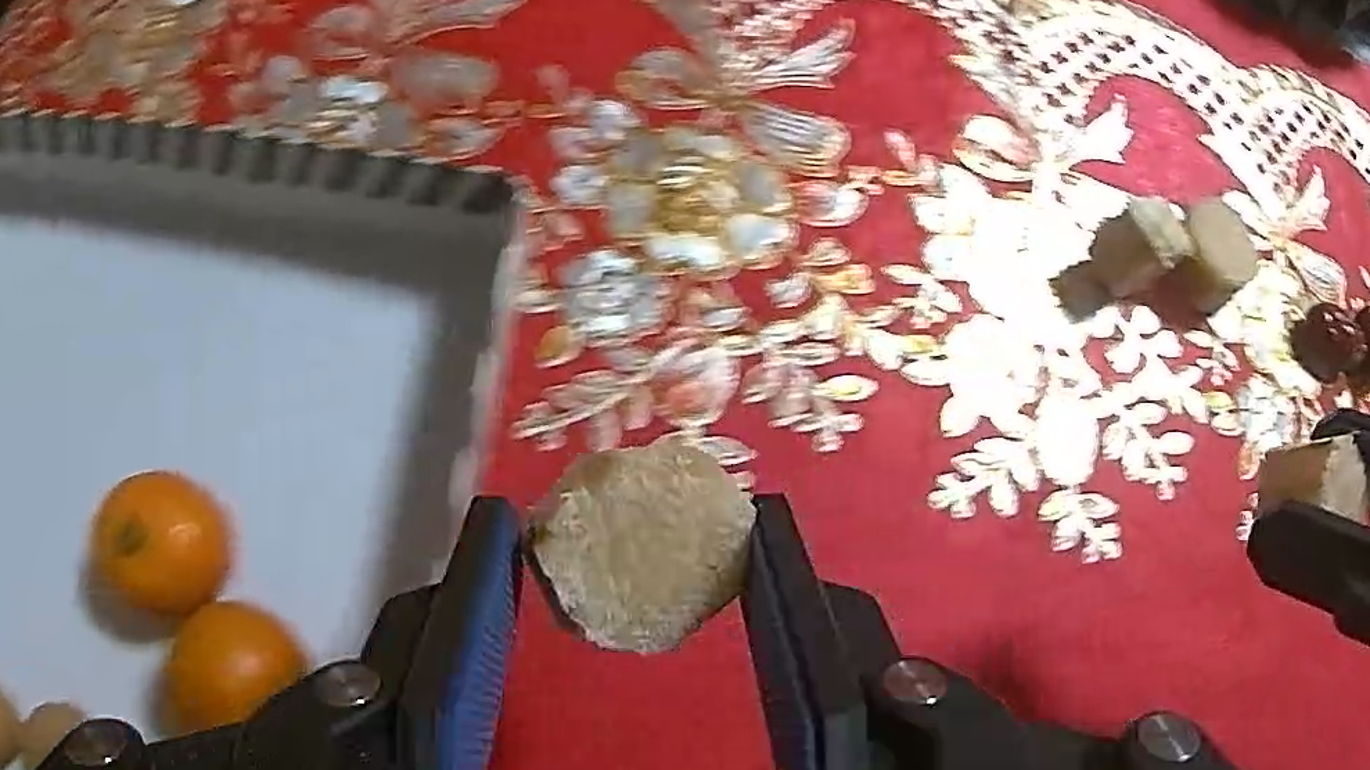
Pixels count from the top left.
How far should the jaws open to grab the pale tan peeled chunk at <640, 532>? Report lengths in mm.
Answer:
28
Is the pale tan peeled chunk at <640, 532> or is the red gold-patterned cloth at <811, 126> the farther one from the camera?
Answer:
red gold-patterned cloth
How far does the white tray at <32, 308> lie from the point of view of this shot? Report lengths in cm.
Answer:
20.7
